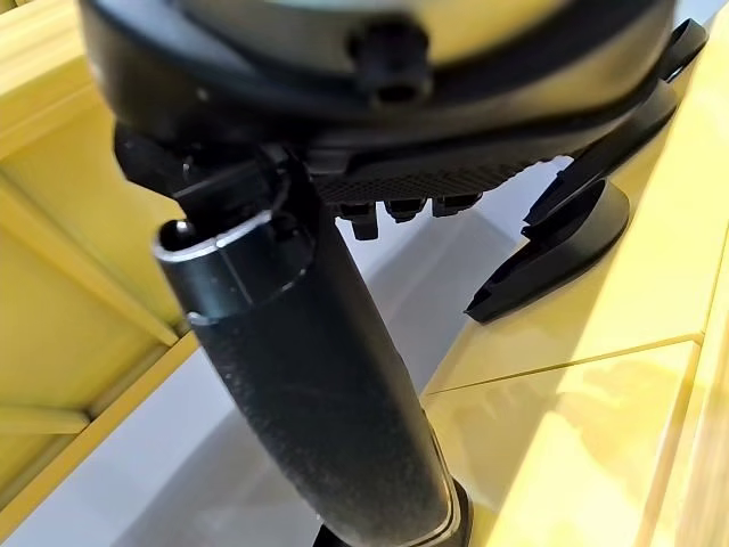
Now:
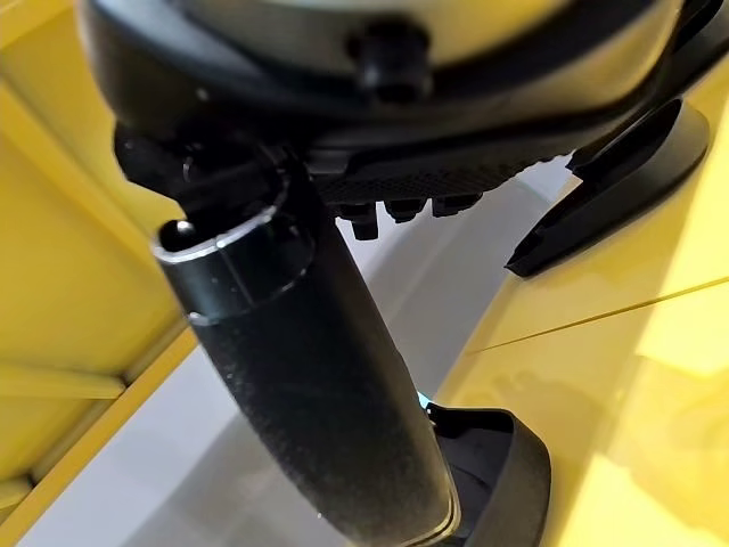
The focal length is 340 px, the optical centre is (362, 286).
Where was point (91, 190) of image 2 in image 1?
[68, 252]
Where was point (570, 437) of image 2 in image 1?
[490, 486]
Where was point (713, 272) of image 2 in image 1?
[611, 344]
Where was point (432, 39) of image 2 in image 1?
on the gripper
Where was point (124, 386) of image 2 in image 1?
[88, 421]
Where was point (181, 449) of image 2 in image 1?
[142, 483]
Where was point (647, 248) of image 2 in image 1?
[571, 312]
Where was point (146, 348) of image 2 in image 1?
[112, 383]
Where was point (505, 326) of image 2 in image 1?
[459, 370]
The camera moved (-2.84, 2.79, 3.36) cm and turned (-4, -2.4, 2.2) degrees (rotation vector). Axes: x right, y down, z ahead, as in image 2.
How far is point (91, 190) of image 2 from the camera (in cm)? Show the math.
Match in image 1: (68, 252)
Lens distortion: small
Without the rotation = (68, 252) rotated by (4, 2.4, -2.2) degrees = (88, 240)
Disparity in y = 240 - 190 = 50 px
Pixels from centre = 240 - 286 = -46 px
Depth = (focal length · move down - pixels from centre · move ahead) / disparity = (340 · 2.79 - (-46) · 3.36) / 50 = (948.6 - (-154.56)) / 50 = 1103.16 / 50 = 22.1 cm
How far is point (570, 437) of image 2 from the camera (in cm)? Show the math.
Match in image 1: (490, 486)
Lens distortion: small
Without the rotation = (490, 486) rotated by (4, 2.4, -2.2) degrees = (508, 453)
Disparity in x = 508 - 570 = -62 px
Pixels from centre = 508 - 362 = 146 px
Depth = (focal length · move right - pixels from centre · move ahead) / disparity = (340 · (-2.84) - 146 · 3.36) / (-62) = (-965.6 - 490.56) / (-62) = -1456.16 / (-62) = 23.5 cm
